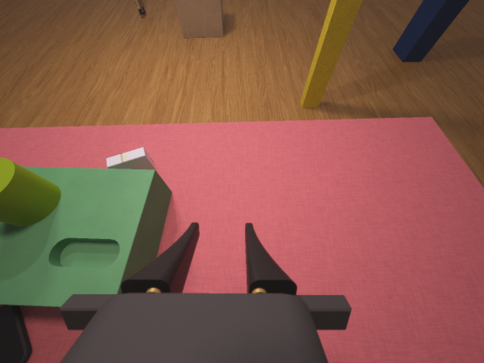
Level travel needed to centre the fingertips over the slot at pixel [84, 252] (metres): 0.141
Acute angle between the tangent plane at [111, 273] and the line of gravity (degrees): 90
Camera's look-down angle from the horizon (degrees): 61
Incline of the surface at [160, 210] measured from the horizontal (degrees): 90
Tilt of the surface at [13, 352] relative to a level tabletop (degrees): 0
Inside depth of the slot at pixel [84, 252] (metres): 0.013
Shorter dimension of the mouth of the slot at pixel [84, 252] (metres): 0.026
